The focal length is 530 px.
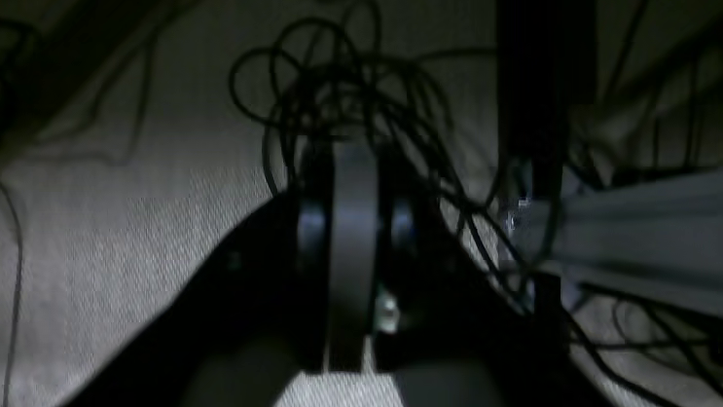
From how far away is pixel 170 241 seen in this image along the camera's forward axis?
61.1cm

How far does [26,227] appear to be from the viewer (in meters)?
0.65

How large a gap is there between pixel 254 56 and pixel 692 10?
45.1 centimetres

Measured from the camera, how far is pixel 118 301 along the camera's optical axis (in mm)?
623

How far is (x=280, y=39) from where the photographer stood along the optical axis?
1.937ft

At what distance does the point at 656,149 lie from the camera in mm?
526

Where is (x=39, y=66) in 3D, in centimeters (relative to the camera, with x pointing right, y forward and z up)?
(-39.5, 64.2, 16.7)

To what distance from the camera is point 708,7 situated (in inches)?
20.44

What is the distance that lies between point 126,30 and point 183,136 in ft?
0.48

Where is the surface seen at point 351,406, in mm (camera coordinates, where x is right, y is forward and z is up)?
(-10, 541, -209)

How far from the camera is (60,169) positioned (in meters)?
0.64

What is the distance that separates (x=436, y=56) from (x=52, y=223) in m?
0.50

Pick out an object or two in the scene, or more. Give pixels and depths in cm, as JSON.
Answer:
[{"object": "beige carpet", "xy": [131, 243], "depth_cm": 62.0}]

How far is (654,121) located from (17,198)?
2.398 ft

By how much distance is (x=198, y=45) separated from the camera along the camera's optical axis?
606 mm
